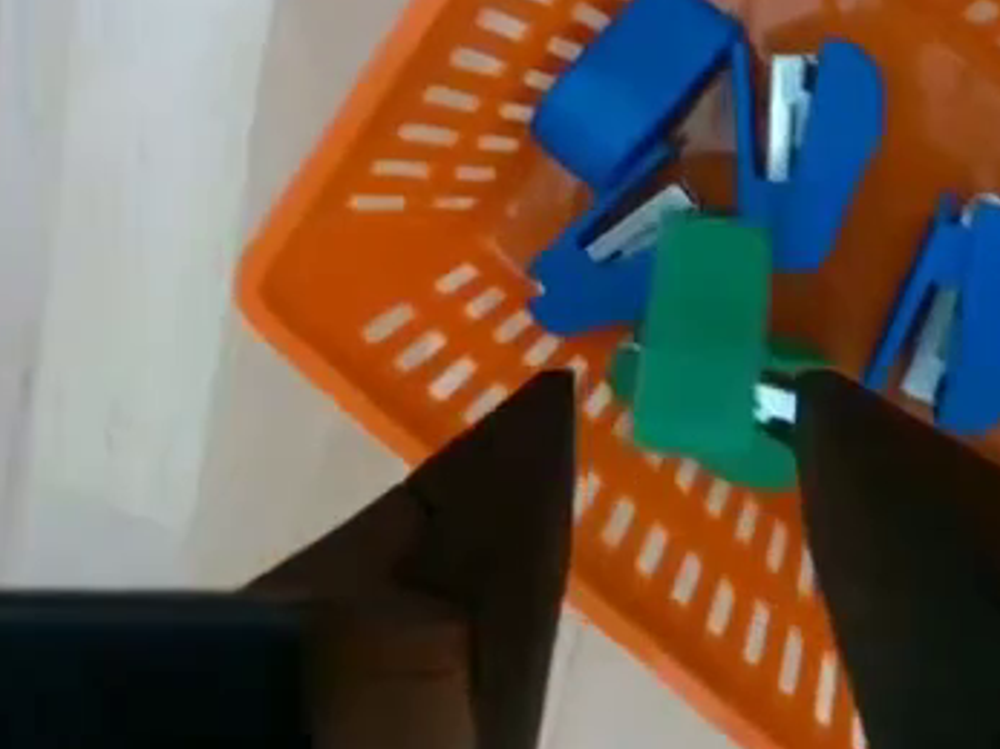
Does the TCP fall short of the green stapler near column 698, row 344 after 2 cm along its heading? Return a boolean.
True
